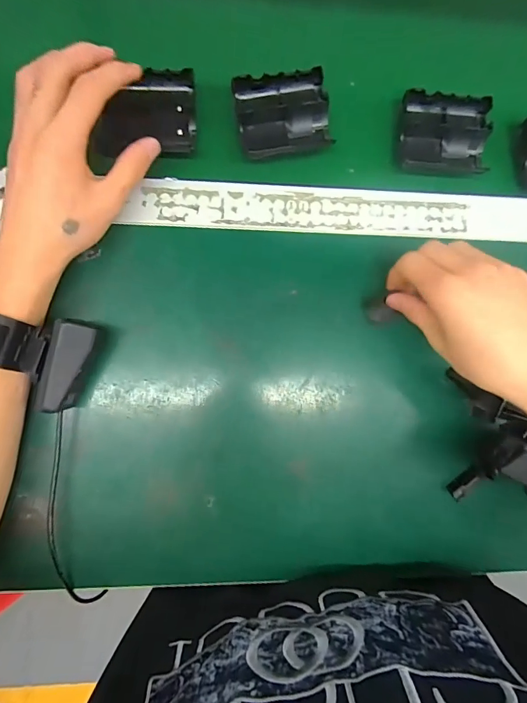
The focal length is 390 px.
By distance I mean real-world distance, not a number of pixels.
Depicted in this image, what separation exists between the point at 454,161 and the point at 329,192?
119mm

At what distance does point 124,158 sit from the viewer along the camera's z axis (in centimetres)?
29.3

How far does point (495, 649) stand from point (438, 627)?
1.27 inches

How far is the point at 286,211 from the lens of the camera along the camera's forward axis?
34.7 centimetres

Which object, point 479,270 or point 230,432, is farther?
point 230,432

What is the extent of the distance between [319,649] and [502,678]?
0.096m

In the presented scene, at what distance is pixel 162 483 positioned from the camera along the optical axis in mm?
330

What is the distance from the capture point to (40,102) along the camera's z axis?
0.853 ft

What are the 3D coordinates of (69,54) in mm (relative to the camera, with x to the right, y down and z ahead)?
(-134, -204, 270)

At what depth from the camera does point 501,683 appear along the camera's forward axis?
0.669ft

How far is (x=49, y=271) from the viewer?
0.930 feet

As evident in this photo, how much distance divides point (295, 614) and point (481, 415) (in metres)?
0.223

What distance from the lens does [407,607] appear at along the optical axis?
0.853 feet

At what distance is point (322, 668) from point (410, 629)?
0.060m

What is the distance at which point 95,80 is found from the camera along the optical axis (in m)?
0.266

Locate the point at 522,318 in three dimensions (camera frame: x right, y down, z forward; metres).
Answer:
(0.170, -0.022, 0.257)

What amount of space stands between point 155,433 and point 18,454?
4.00 inches

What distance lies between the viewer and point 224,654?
0.804 ft

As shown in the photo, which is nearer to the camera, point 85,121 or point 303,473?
point 85,121

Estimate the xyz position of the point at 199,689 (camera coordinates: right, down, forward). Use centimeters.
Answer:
(-3.6, 19.3, 22.4)
